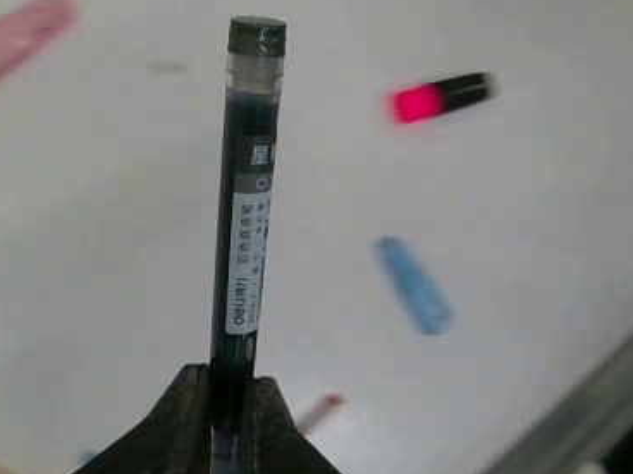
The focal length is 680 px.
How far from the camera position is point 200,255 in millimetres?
439

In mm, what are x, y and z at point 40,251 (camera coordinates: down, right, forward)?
(8, -162, 385)

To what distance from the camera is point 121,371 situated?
1.312 ft

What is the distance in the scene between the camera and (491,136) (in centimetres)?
59.4

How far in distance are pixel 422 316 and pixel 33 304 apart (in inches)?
11.35

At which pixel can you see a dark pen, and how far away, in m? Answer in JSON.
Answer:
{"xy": [250, 200], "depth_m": 0.126}

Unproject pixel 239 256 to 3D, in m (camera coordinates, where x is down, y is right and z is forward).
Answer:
(0.004, -0.015, 0.127)

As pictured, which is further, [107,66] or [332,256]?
[332,256]

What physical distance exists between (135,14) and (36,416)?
25.8cm

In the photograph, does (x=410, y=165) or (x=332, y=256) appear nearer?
(x=332, y=256)

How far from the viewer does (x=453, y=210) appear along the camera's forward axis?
562 millimetres

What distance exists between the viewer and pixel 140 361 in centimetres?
40.7

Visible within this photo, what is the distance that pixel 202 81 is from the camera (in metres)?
0.457

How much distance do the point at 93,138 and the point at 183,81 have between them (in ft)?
0.243

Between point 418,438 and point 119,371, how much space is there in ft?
0.790

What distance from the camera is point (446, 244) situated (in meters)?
0.553

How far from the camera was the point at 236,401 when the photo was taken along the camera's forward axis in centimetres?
12.8

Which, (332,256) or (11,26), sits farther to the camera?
(332,256)
